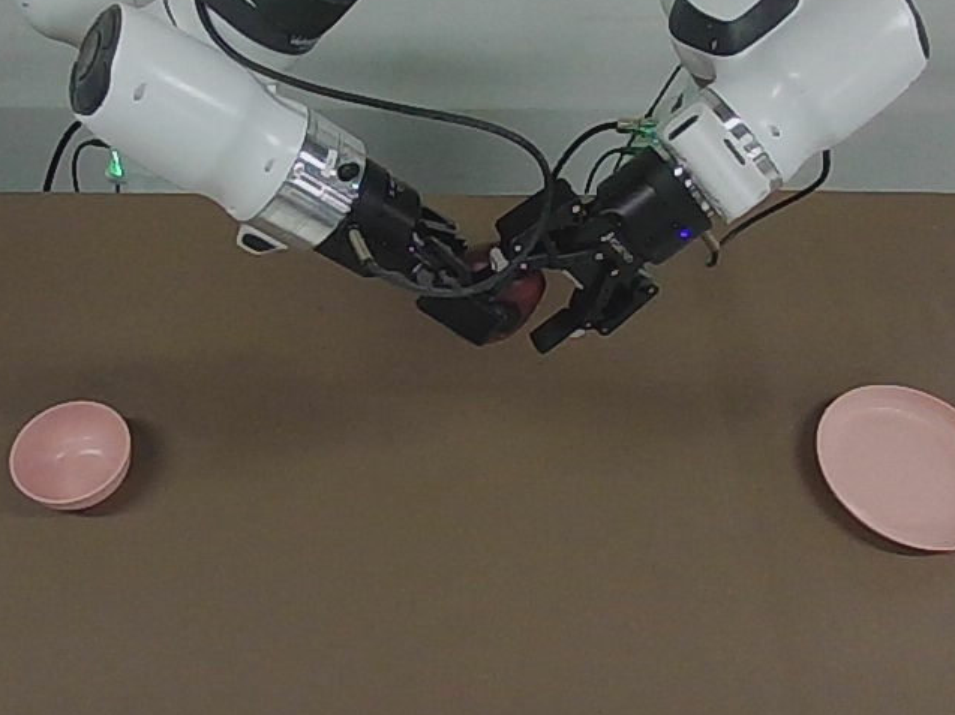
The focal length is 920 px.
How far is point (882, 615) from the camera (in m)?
0.901
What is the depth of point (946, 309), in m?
1.132
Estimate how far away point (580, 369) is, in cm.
107.3
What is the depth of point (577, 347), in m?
1.094
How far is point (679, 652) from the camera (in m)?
0.878
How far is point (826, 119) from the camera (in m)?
0.598
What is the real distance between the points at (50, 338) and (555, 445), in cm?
60.3
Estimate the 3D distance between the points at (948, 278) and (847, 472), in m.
0.353
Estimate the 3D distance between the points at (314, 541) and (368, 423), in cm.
15.2
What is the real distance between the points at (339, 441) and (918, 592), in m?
0.609
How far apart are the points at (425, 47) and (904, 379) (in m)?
1.127
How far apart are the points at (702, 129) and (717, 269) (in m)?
0.627
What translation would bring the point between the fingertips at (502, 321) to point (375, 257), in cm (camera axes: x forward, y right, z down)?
-7.3, -9.4, -4.1
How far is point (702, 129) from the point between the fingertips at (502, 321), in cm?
20.8
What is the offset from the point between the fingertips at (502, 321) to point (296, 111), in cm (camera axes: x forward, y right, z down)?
-11.9, -14.3, -12.8
